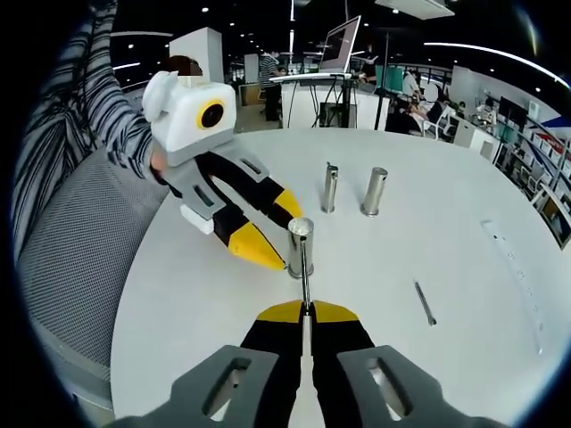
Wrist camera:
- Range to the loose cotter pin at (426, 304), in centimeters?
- 14.4 centimeters
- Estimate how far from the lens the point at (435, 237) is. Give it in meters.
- 0.208 meters
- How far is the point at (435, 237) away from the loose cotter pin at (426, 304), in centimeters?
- 10.7 centimeters
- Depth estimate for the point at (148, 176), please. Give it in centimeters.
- 15.3 centimeters
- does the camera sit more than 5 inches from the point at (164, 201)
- yes
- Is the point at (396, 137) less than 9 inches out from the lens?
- no
